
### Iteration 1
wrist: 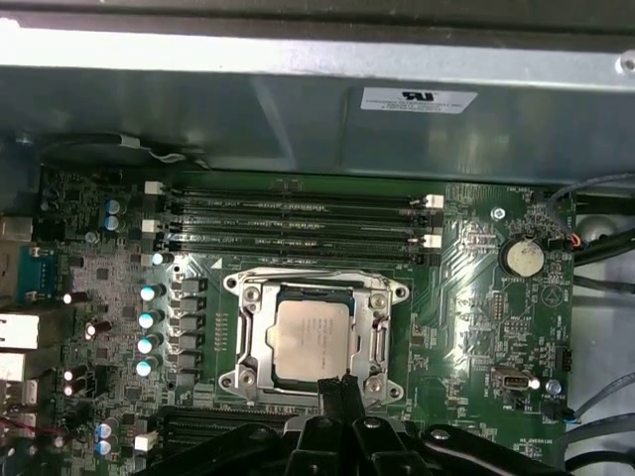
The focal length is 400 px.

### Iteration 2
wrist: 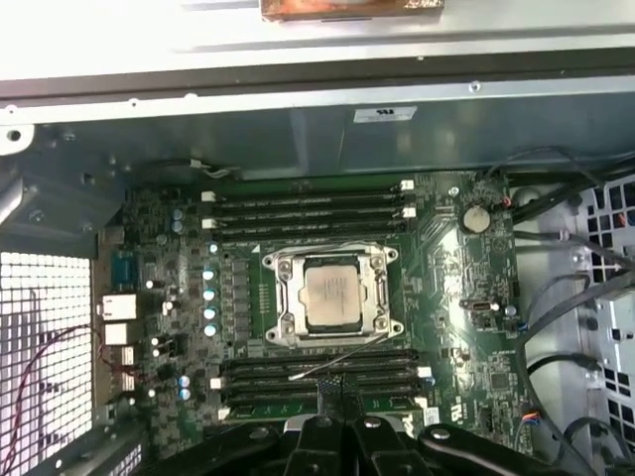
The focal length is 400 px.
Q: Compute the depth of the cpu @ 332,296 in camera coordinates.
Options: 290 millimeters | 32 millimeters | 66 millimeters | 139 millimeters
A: 290 millimeters
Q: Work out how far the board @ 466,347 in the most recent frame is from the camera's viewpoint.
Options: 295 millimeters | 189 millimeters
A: 295 millimeters
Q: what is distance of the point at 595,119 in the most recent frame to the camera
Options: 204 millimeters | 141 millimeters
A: 204 millimeters
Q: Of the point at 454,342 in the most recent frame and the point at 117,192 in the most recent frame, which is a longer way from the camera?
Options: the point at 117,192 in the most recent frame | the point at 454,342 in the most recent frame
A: the point at 454,342 in the most recent frame
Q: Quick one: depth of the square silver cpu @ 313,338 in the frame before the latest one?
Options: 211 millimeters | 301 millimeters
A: 211 millimeters
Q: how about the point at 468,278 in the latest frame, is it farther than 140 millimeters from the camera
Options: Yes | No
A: Yes
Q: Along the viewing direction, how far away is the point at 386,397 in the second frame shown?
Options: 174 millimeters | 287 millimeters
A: 287 millimeters
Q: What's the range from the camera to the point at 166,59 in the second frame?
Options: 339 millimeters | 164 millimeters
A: 339 millimeters
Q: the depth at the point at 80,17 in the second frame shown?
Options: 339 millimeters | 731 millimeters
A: 339 millimeters
